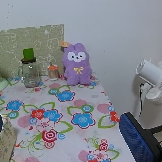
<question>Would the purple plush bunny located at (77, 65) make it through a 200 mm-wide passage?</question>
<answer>yep</answer>
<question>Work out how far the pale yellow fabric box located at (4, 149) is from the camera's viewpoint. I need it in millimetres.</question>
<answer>I'd estimate 303 mm.</answer>
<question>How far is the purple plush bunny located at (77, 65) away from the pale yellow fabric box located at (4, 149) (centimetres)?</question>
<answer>50.2 cm or so.</answer>
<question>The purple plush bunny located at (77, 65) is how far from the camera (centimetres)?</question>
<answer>I'd estimate 69.8 cm.</answer>
